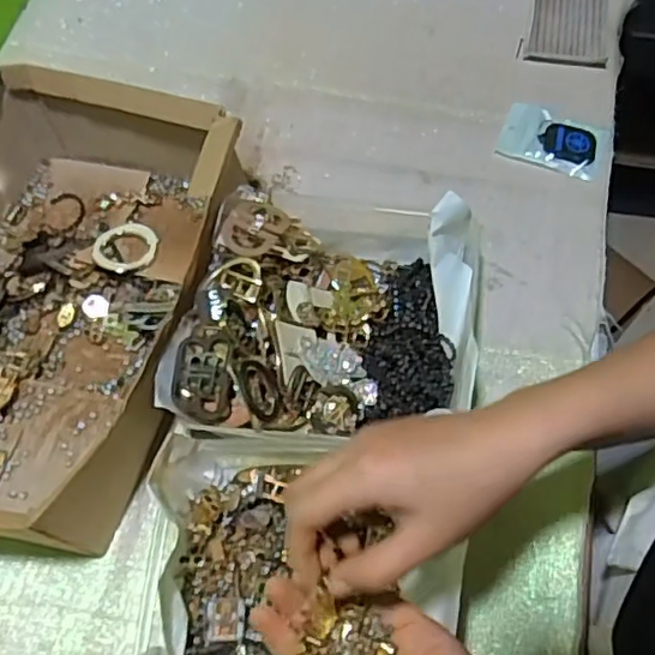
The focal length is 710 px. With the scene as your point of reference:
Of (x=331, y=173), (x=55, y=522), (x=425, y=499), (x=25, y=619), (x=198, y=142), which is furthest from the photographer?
(x=331, y=173)

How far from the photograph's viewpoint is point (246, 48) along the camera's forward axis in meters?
0.706

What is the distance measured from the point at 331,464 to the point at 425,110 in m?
0.440

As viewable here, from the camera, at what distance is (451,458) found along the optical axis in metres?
0.320

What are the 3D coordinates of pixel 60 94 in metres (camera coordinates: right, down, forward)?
(-0.205, -0.184, 0.584)

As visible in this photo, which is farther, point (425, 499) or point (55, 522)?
point (55, 522)

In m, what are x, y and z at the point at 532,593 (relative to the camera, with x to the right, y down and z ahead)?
(0.143, 0.184, 0.482)

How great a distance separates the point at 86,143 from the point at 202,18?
184 millimetres

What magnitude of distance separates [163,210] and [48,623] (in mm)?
324

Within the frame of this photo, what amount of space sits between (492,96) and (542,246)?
171mm

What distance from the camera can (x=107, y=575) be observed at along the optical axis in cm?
52.0

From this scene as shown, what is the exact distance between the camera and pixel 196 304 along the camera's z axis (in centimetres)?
50.5

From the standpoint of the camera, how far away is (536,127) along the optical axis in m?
0.638

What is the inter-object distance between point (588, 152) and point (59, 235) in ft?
1.525

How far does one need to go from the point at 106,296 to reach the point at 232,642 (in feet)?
0.918

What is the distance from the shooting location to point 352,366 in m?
0.542

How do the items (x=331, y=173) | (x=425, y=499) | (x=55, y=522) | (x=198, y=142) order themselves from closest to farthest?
1. (x=425, y=499)
2. (x=55, y=522)
3. (x=198, y=142)
4. (x=331, y=173)

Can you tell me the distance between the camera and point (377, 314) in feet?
1.837

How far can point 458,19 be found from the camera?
2.278 feet

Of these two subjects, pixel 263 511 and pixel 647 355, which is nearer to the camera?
pixel 647 355

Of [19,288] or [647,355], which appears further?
[19,288]

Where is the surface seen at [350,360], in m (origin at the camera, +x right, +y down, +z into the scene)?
(0.020, 0.025, 0.545)

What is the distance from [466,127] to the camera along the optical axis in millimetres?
652
